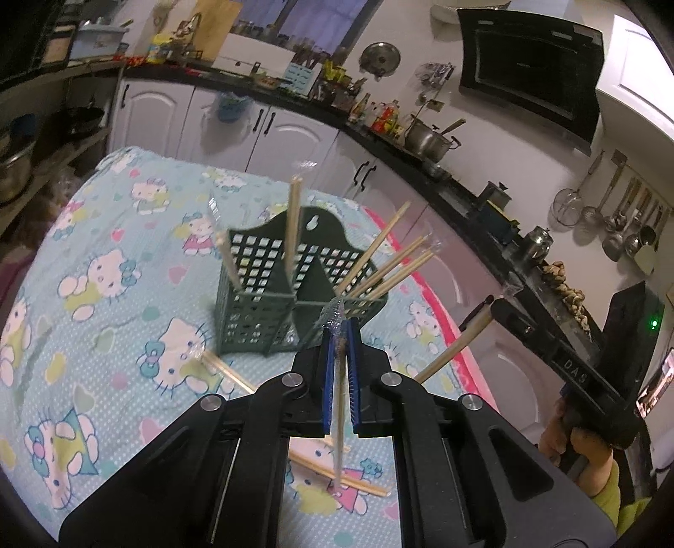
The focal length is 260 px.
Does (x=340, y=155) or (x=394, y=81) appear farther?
(x=394, y=81)

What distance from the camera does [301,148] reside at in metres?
1.290

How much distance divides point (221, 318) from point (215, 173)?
0.456 metres

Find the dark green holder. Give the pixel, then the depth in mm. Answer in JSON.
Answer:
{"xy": [270, 304], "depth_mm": 227}

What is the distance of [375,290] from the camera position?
0.288m

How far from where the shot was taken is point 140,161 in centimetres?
42.8

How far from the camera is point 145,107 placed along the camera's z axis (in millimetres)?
812

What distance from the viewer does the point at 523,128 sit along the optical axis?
90.0 cm

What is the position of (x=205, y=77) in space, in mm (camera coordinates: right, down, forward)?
(-621, -905, 862)

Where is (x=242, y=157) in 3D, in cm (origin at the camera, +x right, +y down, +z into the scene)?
(-49.9, -58.6, 122.5)

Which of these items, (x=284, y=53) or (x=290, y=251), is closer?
(x=290, y=251)

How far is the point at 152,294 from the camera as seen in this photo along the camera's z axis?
0.260 meters

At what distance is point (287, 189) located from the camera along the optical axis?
63.9 cm

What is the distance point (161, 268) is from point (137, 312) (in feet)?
0.263

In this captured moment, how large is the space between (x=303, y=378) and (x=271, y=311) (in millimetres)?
169

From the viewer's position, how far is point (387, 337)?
402 millimetres

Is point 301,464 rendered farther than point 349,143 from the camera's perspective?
No

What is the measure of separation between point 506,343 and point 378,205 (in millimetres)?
677
